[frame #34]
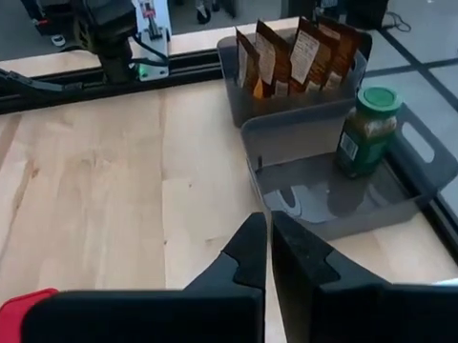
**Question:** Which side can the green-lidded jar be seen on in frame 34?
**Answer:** right

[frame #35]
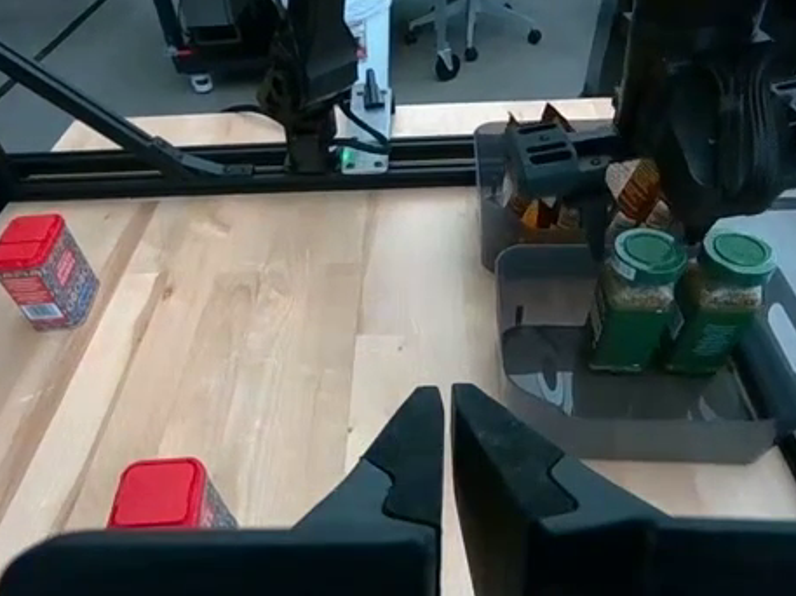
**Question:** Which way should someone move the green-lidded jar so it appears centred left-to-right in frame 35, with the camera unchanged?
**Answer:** left

